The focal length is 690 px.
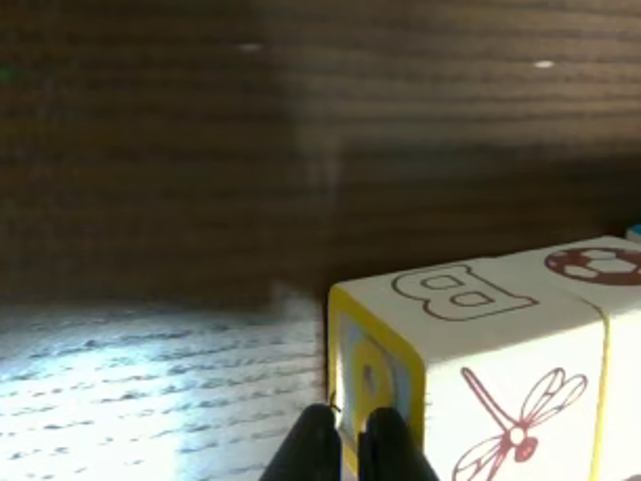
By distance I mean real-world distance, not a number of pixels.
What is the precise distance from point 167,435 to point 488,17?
84 mm

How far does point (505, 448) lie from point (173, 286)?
0.173 feet

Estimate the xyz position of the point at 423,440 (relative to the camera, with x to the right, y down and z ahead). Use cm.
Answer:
(1.3, 2.6, 9.0)

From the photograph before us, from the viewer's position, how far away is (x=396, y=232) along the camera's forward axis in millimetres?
114

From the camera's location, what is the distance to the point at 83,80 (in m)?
0.087

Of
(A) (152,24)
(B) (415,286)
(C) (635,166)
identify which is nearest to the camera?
(A) (152,24)

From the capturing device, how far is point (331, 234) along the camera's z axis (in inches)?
4.30

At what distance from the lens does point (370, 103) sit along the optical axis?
103 mm

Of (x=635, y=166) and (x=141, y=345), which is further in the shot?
(x=635, y=166)

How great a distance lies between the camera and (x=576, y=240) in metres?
0.130

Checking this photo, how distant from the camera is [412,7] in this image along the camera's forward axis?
0.099 metres

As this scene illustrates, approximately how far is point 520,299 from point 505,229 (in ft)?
0.075

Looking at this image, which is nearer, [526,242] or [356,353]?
[356,353]

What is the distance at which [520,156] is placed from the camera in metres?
0.118

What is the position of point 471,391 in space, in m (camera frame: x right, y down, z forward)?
(0.020, 0.020, 0.090)

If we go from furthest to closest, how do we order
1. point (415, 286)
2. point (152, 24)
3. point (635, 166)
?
point (635, 166), point (415, 286), point (152, 24)

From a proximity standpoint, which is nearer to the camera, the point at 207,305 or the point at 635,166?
the point at 207,305

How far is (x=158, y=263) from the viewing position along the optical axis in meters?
0.100

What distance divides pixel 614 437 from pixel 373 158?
5.6 centimetres

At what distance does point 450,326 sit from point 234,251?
34mm

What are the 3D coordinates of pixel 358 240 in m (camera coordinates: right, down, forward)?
(0.006, 0.000, 0.112)

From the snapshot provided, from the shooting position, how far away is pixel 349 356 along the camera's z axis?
0.108 metres

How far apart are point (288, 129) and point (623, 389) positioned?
0.204ft
